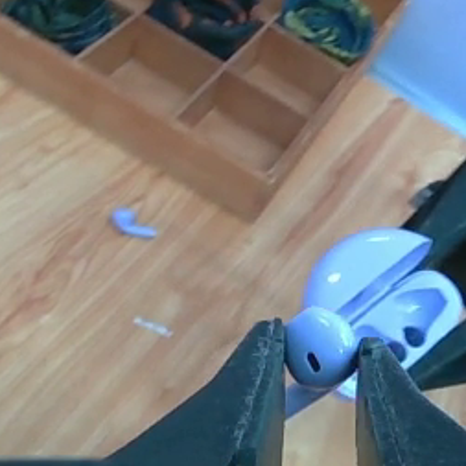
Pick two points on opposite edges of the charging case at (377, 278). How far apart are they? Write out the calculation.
Actual size ≈ 4.4 cm
Edges: (330, 250), (453, 325)
Size in pixels = √((453 - 330)² + (325 - 250)²) = 144 px
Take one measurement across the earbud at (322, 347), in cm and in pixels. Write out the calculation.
Actual size ≈ 1.5 cm
Edges: (322, 310), (322, 387)
Size in pixels = 387 - 310 = 77 px
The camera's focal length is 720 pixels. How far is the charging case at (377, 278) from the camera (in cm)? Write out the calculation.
Depth = focal length × actual size / size in pixels = 720 × 4.4 / 144 = 22.0 cm
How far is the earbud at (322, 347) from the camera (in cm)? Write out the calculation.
Depth = focal length × actual size / size in pixels = 720 × 1.5 / 77 = 14.0 cm
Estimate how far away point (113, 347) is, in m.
0.459
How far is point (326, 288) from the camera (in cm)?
20.0
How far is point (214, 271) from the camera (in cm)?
52.2
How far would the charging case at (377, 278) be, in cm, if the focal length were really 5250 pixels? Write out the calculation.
Depth = focal length × actual size / size in pixels = 5250 × 4.4 / 144 = 160.4 cm
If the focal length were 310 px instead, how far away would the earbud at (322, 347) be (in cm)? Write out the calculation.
Depth = focal length × actual size / size in pixels = 310 × 1.5 / 77 = 6.0 cm
